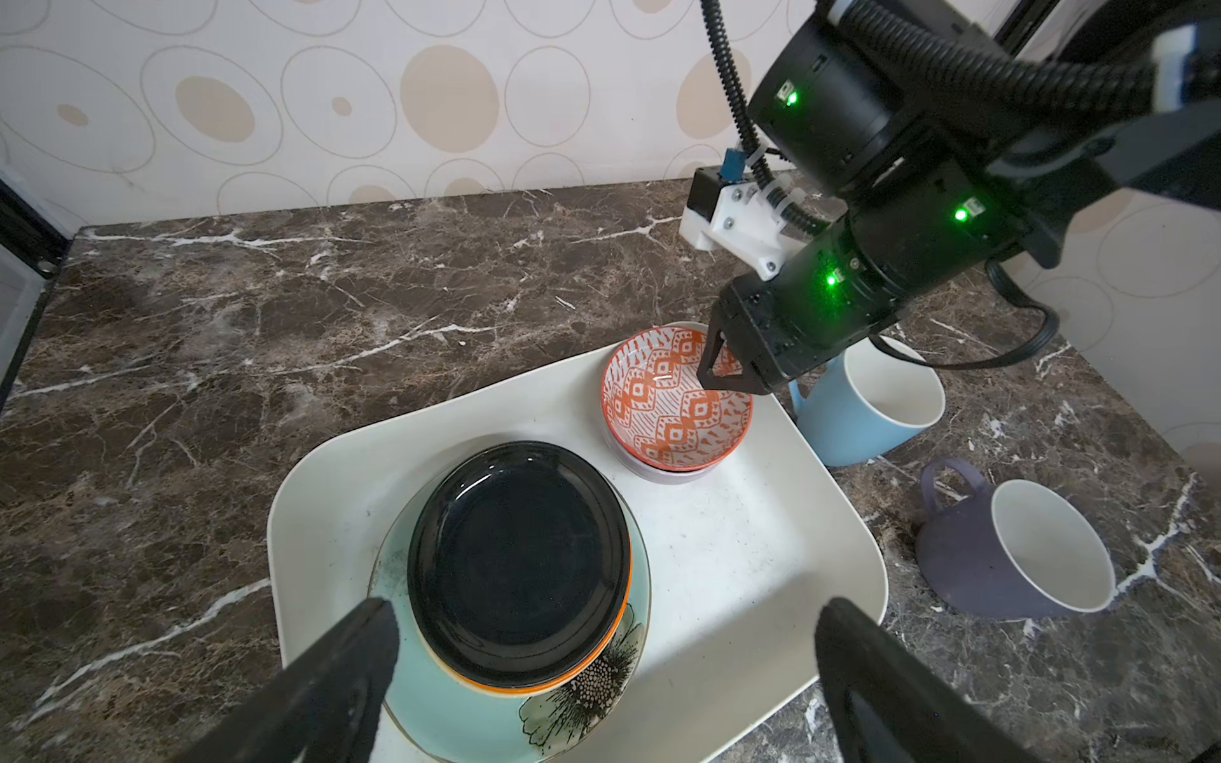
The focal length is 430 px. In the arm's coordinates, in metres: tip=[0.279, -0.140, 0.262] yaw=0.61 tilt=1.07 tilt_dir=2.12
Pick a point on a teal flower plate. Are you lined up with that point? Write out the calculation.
Teal flower plate: at (463, 714)
Going straight down, the gripper lands at: (561, 672)
Error right in the picture ≈ -0.060 m
Error up in the picture ≈ -0.021 m
Picture right, in the arm's axes = (cos(yaw), sin(yaw)) = (cos(0.61), sin(0.61)) = (0.820, 0.573)
Picture up, in the arm's axes = (-sin(yaw), cos(yaw)) = (-0.573, 0.820)
Move = error right · picture right + error up · picture up = -0.060 · (0.820, 0.573) + (-0.021) · (-0.573, 0.820) = (-0.037, -0.052) m
Goal = tip + move = (0.279, -0.140) + (-0.037, -0.052) = (0.242, -0.192) m
Distance to move = √((-0.037)² + (-0.052)²) = 0.064 m
Lined up (within 0.02 m)? 0.064 ≥ 0.02, so no
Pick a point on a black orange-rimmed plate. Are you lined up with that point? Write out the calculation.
Black orange-rimmed plate: at (519, 555)
Going straight down, the gripper lands at: (561, 672)
Error right in the picture ≈ -0.033 m
Error up in the picture ≈ 0.066 m
Picture right, in the arm's axes = (cos(yaw), sin(yaw)) = (cos(0.61), sin(0.61)) = (0.820, 0.573)
Picture up, in the arm's axes = (-sin(yaw), cos(yaw)) = (-0.573, 0.820)
Move = error right · picture right + error up · picture up = -0.033 · (0.820, 0.573) + 0.066 · (-0.573, 0.820) = (-0.065, 0.035) m
Goal = tip + move = (0.279, -0.140) + (-0.065, 0.035) = (0.214, -0.105) m
Distance to move = √((-0.065)² + 0.035²) = 0.074 m
Lined up (within 0.02 m)? 0.074 ≥ 0.02, so no
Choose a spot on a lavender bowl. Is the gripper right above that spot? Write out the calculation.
Lavender bowl: at (687, 477)
Going straight down, the gripper lands at: (561, 672)
Error right in the picture ≈ 0.089 m
Error up in the picture ≈ 0.116 m
Picture right, in the arm's axes = (cos(yaw), sin(yaw)) = (cos(0.61), sin(0.61)) = (0.820, 0.573)
Picture up, in the arm's axes = (-sin(yaw), cos(yaw)) = (-0.573, 0.820)
Move = error right · picture right + error up · picture up = 0.089 · (0.820, 0.573) + 0.116 · (-0.573, 0.820) = (0.007, 0.146) m
Goal = tip + move = (0.279, -0.140) + (0.007, 0.146) = (0.286, 0.006) m
Distance to move = √(0.007² + 0.146²) = 0.146 m
Lined up (within 0.02 m)? 0.146 ≥ 0.02, so no
